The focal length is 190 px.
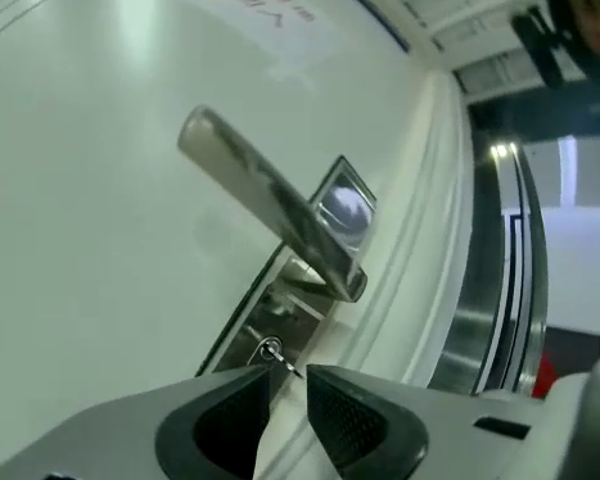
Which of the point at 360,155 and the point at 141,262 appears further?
the point at 360,155

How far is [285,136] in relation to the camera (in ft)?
0.537

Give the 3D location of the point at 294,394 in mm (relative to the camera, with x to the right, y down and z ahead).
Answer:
(-3, 132, 134)

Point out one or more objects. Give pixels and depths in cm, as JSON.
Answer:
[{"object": "lock plate", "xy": [288, 304], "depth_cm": 13.9}, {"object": "small key", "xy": [271, 353], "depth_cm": 12.8}, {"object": "handle", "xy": [269, 203], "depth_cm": 8.1}]

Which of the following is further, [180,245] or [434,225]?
[434,225]

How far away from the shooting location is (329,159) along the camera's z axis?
0.621 ft

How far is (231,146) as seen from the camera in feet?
0.223

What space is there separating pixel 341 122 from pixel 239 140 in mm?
181

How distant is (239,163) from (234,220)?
0.068 metres

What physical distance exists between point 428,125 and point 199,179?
0.403 meters

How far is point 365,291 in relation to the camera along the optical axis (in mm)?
173

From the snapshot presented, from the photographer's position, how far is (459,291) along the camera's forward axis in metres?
0.346

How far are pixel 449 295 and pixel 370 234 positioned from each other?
0.256 m

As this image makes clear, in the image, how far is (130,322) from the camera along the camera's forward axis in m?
0.088

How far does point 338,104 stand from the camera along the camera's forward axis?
0.689 ft

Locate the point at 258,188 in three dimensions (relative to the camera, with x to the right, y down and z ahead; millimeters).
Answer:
(-16, -21, 77)

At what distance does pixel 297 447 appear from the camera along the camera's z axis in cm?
11.0

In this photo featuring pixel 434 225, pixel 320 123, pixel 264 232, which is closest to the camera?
pixel 264 232
